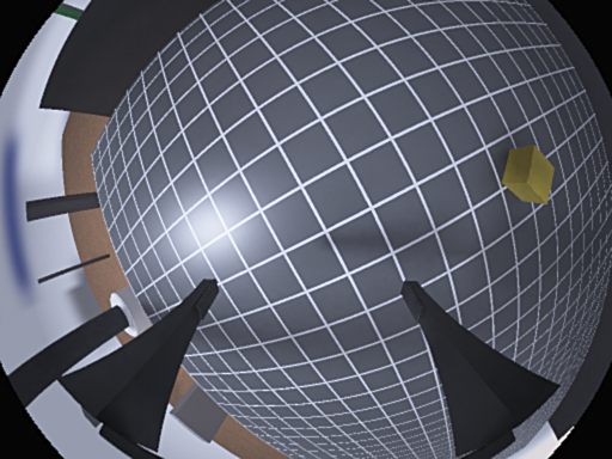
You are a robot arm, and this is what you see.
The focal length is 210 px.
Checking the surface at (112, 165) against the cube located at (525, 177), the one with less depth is the cube located at (525, 177).
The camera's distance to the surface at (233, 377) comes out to 228 mm.
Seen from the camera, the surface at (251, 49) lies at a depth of 144 mm.
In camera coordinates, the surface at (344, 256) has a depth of 164 mm.
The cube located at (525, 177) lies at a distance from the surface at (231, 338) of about 329 mm.
